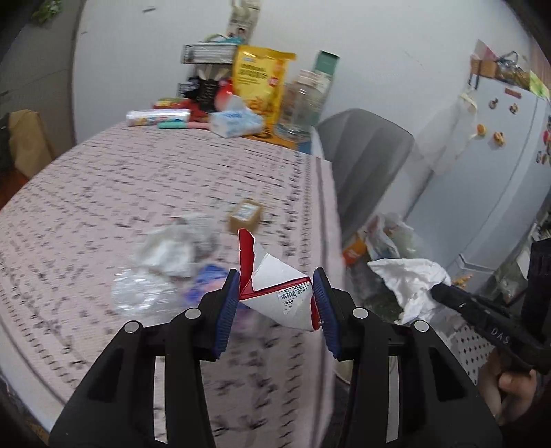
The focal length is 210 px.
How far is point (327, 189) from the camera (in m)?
0.437
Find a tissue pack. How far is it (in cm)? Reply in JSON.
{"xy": [234, 122], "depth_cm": 50.5}
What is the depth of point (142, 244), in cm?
15.4
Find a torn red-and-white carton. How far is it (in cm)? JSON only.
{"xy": [280, 292], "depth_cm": 12.3}
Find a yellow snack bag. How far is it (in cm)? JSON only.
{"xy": [258, 90], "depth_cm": 61.5}
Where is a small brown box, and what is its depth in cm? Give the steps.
Position in the image: (245, 215)
Edges: (235, 234), (257, 202)
Apparent size = √((257 − 235)² + (234 − 202)²) = 39 px
Real size ≈ 5.2 cm
Distance from the camera = focal length × real size ÷ apparent size = 210 × 5.2 ÷ 39 = 28.0 cm
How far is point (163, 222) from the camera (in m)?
0.258
